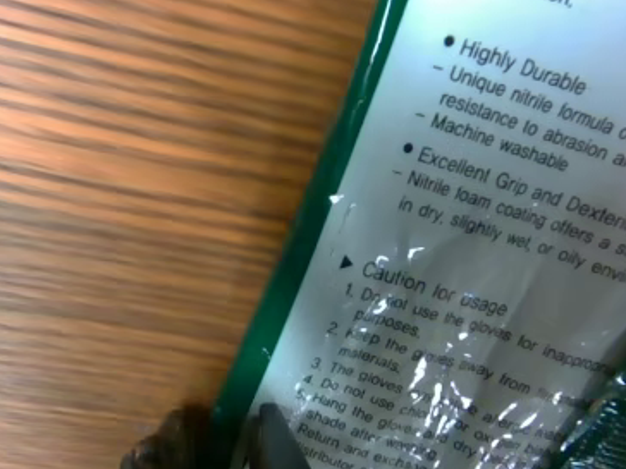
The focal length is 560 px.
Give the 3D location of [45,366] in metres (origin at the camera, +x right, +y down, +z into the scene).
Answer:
(-0.046, 0.023, 0.089)

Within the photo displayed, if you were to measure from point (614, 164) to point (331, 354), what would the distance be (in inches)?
2.18

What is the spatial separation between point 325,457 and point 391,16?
0.246ft

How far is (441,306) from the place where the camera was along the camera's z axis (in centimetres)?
9.7

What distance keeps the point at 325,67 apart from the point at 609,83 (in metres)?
0.044

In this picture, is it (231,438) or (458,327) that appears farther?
(458,327)

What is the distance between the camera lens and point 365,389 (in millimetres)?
99

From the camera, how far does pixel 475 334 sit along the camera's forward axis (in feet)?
0.326

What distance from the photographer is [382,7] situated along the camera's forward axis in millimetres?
88

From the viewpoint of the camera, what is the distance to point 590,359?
0.354 feet

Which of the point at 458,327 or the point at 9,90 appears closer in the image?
the point at 9,90

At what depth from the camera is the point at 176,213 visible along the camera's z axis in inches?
3.50

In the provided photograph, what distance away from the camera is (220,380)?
9.8 centimetres

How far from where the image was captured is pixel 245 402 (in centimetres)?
9.6

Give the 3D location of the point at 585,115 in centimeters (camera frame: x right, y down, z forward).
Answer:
(4.2, -1.9, 9.5)

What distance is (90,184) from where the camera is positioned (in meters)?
0.084

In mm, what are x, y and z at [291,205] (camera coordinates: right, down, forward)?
(-4, -5, 93)

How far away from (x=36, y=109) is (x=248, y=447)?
0.199 ft

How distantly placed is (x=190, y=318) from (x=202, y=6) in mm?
50
